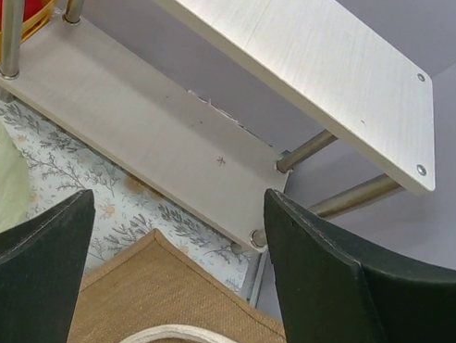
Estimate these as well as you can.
Robot, how far are your fingertips from the twisted bag handle? I need it in millimetres. Leave out the unit. -> 244
